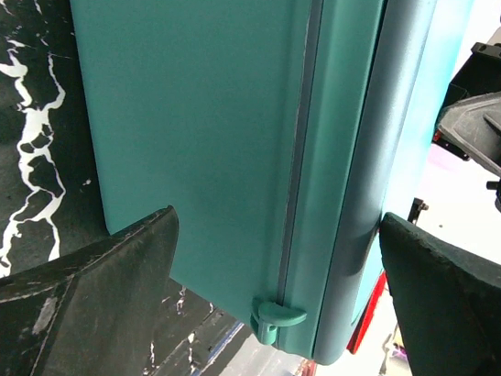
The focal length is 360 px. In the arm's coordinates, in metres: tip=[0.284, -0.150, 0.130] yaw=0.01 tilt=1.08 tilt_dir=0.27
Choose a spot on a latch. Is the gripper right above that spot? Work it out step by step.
Latch: at (269, 316)
Spot straight below the gripper: (275, 217)
Error right in the image ≈ -0.024 m
Error up in the image ≈ -0.031 m
Image right, in the arm's axes = (cos(yaw), sin(yaw)) = (cos(0.01), sin(0.01)) = (1.000, 0.010)
Image up, in the arm's axes = (-sin(yaw), cos(yaw)) = (-0.010, 1.000)
Move = error right × image right + error up × image up = -0.024 × (1.000, 0.010) + (-0.031) × (-0.010, 1.000) = (-0.024, -0.031) m
New position = tip + move = (0.284, -0.150) + (-0.024, -0.031) = (0.260, -0.181) m
Distance to move = √((-0.024)² + (-0.031)²) = 0.039 m
Lined up (within 0.02 m)? 0.039 ≥ 0.02, so no
